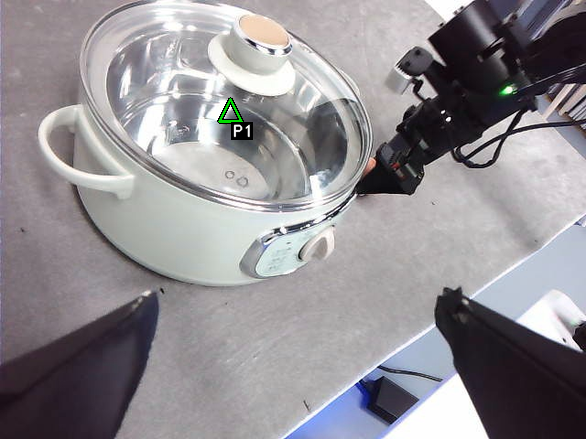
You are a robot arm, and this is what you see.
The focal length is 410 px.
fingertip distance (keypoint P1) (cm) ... 35.5
